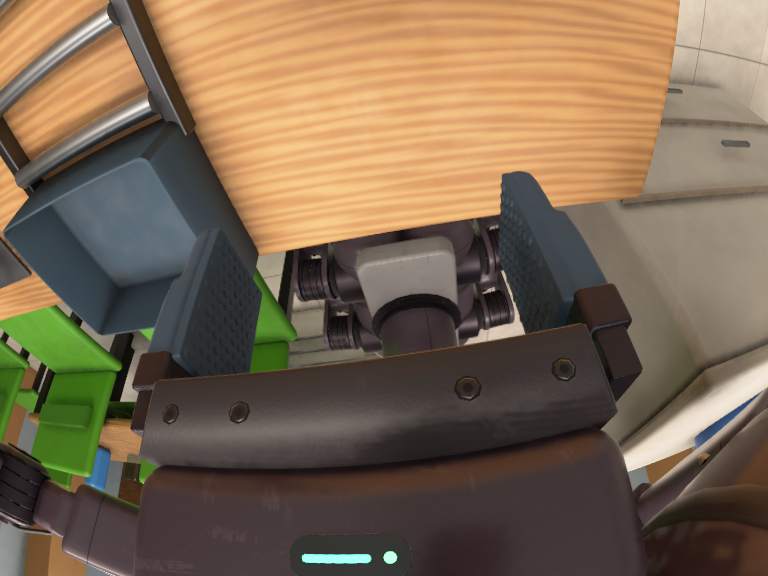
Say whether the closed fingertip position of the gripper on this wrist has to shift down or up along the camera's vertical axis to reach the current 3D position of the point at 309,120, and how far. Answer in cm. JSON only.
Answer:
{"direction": "up", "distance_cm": 11.9}

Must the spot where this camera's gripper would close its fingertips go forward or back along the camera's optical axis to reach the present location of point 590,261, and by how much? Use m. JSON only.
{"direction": "back", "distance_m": 0.048}

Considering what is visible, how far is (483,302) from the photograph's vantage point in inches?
36.65

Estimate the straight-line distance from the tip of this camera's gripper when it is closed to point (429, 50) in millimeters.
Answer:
198

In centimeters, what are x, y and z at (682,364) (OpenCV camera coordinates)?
(41.7, 10.7, 39.9)

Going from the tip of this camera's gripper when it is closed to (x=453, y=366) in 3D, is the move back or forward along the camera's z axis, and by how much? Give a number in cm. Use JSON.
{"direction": "back", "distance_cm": 6.5}

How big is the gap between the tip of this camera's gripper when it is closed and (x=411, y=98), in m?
0.195

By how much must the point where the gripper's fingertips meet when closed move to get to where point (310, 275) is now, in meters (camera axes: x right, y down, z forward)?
(-0.152, -0.010, 0.664)

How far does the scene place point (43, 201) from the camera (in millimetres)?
222

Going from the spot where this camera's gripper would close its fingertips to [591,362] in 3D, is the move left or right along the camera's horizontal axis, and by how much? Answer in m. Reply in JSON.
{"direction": "right", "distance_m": 0.044}

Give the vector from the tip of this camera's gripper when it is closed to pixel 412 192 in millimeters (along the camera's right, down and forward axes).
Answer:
(33, -72, 212)

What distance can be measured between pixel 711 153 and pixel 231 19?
39.00 inches

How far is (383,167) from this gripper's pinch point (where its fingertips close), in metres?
0.209

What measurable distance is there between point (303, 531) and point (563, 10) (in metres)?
0.332

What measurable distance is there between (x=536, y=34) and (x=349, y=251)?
0.547m

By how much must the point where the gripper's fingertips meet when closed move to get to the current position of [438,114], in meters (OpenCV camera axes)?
(0.051, -0.125, 0.152)

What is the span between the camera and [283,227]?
36.4cm

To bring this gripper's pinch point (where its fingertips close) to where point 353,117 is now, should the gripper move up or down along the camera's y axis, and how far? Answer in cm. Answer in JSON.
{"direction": "up", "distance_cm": 12.0}

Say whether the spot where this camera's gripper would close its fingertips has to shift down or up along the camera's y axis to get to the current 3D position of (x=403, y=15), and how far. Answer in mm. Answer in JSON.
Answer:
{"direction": "up", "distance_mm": 177}

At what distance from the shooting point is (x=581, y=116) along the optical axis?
0.917 ft
